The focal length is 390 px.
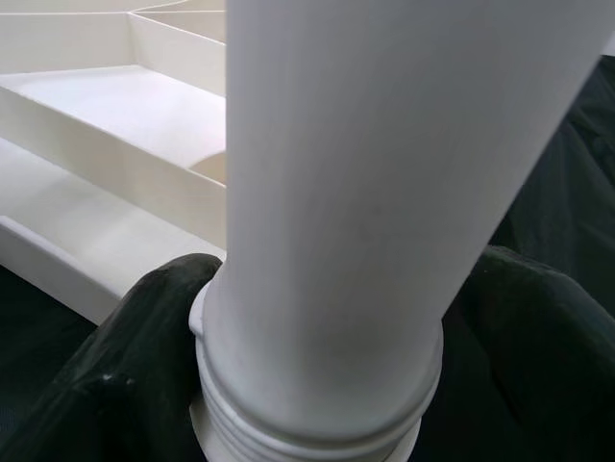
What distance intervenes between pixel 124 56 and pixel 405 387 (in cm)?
30.5

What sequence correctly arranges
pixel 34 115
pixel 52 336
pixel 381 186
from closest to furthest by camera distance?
pixel 381 186 → pixel 52 336 → pixel 34 115

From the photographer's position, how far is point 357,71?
0.132 ft

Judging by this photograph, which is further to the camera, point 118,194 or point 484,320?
point 118,194

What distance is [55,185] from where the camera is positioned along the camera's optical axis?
188 millimetres

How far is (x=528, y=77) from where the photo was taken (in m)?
0.04

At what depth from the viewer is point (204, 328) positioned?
64 millimetres

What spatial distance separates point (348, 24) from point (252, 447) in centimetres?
6.1

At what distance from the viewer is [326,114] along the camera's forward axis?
4.3 cm

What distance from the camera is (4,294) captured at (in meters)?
0.14

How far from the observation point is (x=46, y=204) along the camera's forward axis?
178 mm

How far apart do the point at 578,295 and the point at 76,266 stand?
12.1cm

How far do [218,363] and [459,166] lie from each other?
4.6cm

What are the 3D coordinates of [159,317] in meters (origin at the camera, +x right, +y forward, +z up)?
(-0.024, 0.063, -0.015)

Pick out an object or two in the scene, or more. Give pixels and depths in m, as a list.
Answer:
- leg (365, 192): 0.047 m

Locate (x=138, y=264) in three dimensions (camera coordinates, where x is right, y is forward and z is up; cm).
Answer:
(-6.7, 15.5, -1.5)

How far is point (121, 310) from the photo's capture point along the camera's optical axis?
0.07m

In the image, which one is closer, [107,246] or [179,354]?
[179,354]
